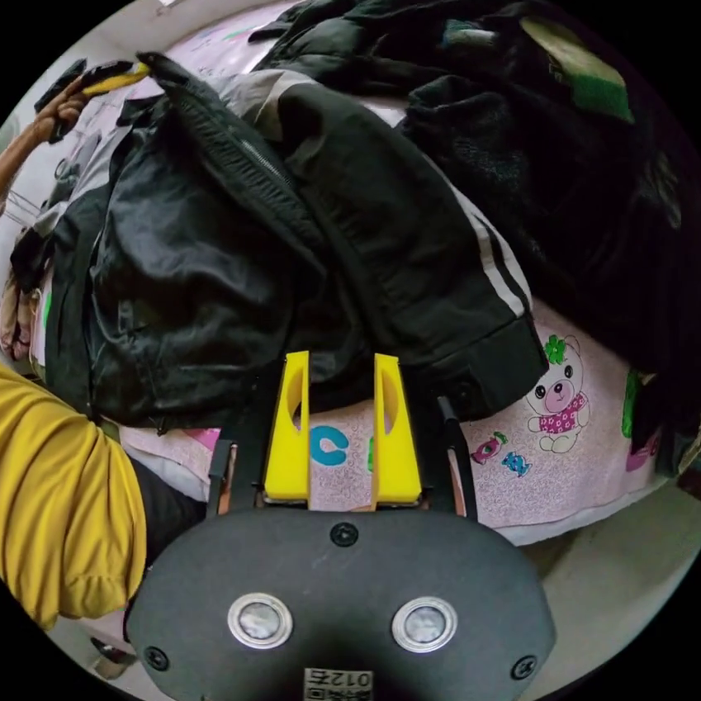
(1) Quick one: depth of point (201, 360)? Roughly is fine.
Solution: 9 inches
(2) Under 21 inches from the camera, point (275, 332)? Reply YES or NO.
Solution: YES
(3) Which of the two, point (182, 411) or point (529, 224), is further from the camera?
Solution: Point (182, 411)
(4) Distance of point (147, 300) from the lens? Roughly is fine.
Solution: 9 inches
(5) How far away from the viewer does point (347, 493) sit? Roughly is fine.
Solution: 9 inches
(6) Q: distance between point (147, 300) and point (201, 360)? Roughly is fine.
Solution: 5 inches
(7) Measure how far point (275, 332) and point (490, 438) are from each other. Roughly is fine.
Solution: 10 inches
(8) depth from camera for point (490, 438)
Roughly is fine.
Solution: 9 inches
